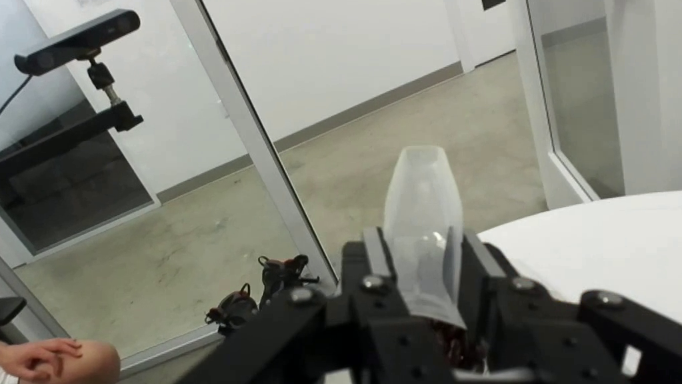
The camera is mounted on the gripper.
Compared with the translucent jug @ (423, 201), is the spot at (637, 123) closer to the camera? No
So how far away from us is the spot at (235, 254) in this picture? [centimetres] 234 centimeters
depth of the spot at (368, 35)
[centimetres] 303 centimeters
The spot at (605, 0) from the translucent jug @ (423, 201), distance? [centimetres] 79 centimeters
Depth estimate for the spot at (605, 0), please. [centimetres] 79 centimeters
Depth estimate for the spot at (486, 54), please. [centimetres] 319 centimeters
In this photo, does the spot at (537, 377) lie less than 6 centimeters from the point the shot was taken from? No
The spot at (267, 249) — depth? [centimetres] 227 centimeters
